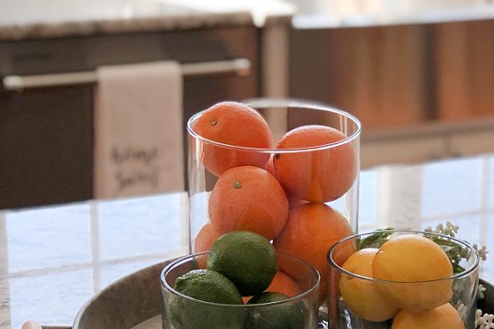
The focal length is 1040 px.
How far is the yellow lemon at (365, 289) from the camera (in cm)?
70.8
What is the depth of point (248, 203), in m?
0.749
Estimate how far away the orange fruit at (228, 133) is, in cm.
78.1
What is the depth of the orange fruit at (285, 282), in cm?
72.6
